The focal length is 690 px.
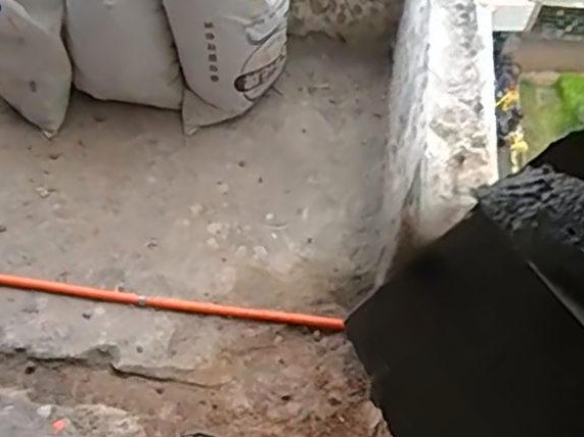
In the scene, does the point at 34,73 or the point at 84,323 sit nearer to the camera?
the point at 84,323

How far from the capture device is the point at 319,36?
213.0 centimetres

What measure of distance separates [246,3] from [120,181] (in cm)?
55.6

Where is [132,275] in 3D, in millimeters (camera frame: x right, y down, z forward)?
(-397, 140, 1671)

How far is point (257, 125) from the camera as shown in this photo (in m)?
2.00

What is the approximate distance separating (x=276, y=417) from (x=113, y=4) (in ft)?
3.67

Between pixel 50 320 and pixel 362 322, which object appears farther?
pixel 50 320

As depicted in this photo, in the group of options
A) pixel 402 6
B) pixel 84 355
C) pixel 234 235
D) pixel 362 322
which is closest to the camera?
pixel 362 322

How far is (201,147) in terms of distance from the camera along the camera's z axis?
75.83 inches

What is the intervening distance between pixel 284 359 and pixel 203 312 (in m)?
0.22

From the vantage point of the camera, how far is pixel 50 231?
1725 millimetres

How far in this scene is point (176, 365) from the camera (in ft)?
5.08

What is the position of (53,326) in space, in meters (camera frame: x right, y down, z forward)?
(-0.566, 0.255, 1.570)

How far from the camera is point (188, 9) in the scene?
1.78 meters

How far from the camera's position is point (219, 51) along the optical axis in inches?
70.86

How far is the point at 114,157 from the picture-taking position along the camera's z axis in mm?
1867

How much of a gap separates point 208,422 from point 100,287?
434 millimetres

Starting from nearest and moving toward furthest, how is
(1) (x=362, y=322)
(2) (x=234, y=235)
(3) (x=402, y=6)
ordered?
(1) (x=362, y=322) → (2) (x=234, y=235) → (3) (x=402, y=6)

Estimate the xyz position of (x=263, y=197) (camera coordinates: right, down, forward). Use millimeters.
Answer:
(-80, -55, 1847)

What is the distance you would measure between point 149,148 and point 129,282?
1.398ft

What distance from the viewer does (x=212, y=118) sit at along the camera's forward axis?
1.93 meters

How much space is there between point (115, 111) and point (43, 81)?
211 millimetres

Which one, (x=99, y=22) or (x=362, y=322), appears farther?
(x=99, y=22)
